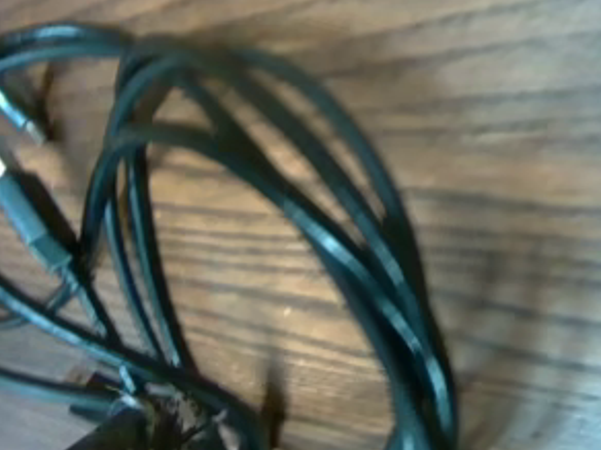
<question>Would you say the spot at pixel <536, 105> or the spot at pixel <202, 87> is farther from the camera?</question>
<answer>The spot at pixel <202, 87></answer>
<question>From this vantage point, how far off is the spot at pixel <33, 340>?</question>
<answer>10 inches</answer>
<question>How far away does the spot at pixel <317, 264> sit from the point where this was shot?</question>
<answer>6 inches</answer>
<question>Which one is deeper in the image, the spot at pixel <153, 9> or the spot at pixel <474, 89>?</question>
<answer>The spot at pixel <153, 9></answer>
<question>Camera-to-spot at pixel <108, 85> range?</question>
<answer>7 inches</answer>
